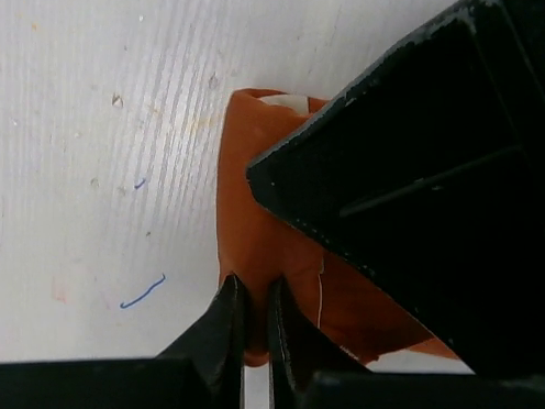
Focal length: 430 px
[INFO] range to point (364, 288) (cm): 16.1
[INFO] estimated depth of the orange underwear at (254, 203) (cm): 13.0
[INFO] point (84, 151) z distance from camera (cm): 15.9
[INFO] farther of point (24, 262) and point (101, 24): point (24, 262)
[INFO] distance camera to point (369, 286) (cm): 16.1
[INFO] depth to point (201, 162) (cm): 15.8
